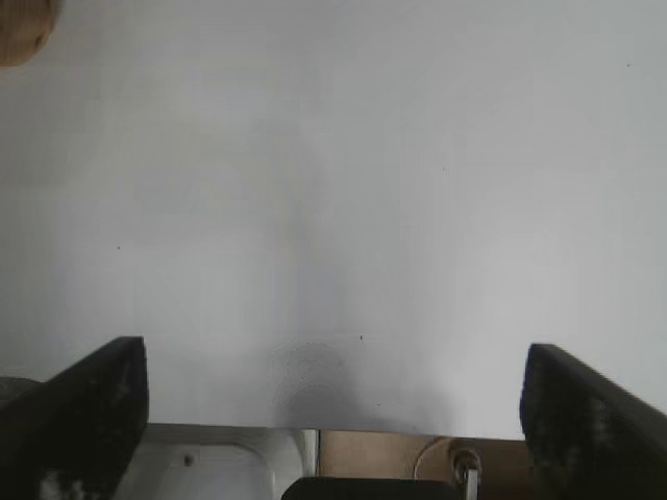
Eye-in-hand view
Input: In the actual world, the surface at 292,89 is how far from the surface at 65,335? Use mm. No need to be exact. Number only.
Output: 192
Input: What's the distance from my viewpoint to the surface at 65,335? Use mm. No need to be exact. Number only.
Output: 310
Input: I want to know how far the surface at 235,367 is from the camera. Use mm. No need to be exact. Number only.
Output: 308
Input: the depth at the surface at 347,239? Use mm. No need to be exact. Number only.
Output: 295
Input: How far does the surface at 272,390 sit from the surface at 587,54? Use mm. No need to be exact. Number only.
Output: 248
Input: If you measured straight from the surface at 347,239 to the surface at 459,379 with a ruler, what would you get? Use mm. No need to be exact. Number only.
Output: 103
